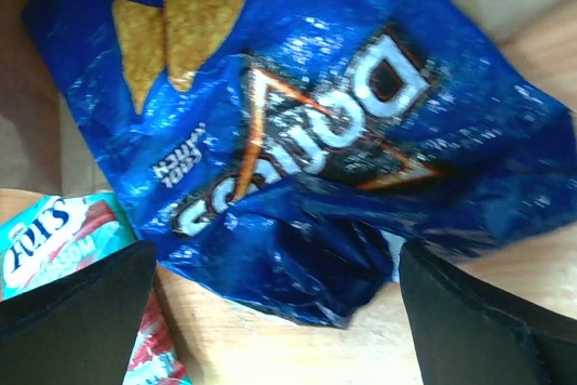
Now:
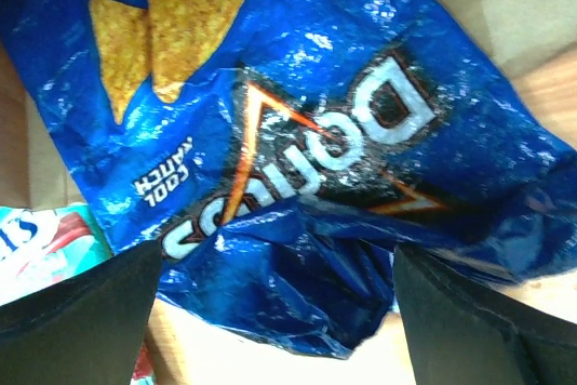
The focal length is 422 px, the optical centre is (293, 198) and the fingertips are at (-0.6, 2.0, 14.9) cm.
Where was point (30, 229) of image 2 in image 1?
[62, 217]
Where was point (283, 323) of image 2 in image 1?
[287, 295]
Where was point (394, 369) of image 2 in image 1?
[394, 335]
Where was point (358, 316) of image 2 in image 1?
[357, 287]
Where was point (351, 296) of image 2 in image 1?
[351, 269]
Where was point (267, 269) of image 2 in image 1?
[273, 245]
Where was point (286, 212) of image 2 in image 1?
[287, 191]
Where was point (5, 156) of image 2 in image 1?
[40, 148]
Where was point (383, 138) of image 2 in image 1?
[381, 112]
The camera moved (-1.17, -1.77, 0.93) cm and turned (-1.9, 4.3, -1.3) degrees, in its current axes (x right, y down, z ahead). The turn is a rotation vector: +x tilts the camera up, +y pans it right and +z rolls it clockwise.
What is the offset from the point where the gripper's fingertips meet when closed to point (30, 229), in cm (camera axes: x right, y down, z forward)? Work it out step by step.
Match in image 1: (62, 217)
Lens distortion: small
Corrected for the turn = (62, 217) rotated by (1.9, -4.3, 1.3) degrees = (19, 198)
Shift in y = 198 - 229 = -31 px
Pixels from centre = 198 - 198 = 0 px
Depth = (focal length * move down - pixels from centre * move ahead) / shift = (422 * (-1.77) - 0 * 0.93) / (-31) = (-746.94 - 0) / (-31) = -746.94 / (-31) = 24.1 cm
Right of the camera: about -15.2 cm
Down from the camera: about 1.8 cm
From the fingertips = (right, down, depth) - fingertips = (-15.2, 1.8, 24.1) - (-0.6, 2.0, 14.9) = (-14.6, -0.2, 9.2) cm
If I closed now, would that point be between the fingertips? no
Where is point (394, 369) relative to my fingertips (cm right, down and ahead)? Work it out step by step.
Match in image 1: (394, 335)
Lens distortion: small
Corrected for the turn = (394, 335) rotated by (1.9, -4.3, 1.3) degrees = (357, 320)
Shift in y = 320 - 369 = -49 px
Pixels from centre = 320 - 198 = 122 px
Depth = (focal length * move down - pixels from centre * move ahead) / shift = (422 * (-1.77) - 122 * 0.93) / (-49) = (-746.94 - 113.46) / (-49) = -860.4 / (-49) = 17.6 cm
Right of the camera = (x - centre x) * depth / focal length = (394 - 293) * 17.6 / 422 = 4.2 cm
Down from the camera = (y - centre y) * depth / focal length = (369 - 198) * 17.6 / 422 = 7.1 cm
From the fingertips = (right, down, depth) - fingertips = (4.2, 7.1, 17.6) - (-0.6, 2.0, 14.9) = (4.8, 5.1, 2.7) cm
If I closed now, would that point be between the fingertips? no
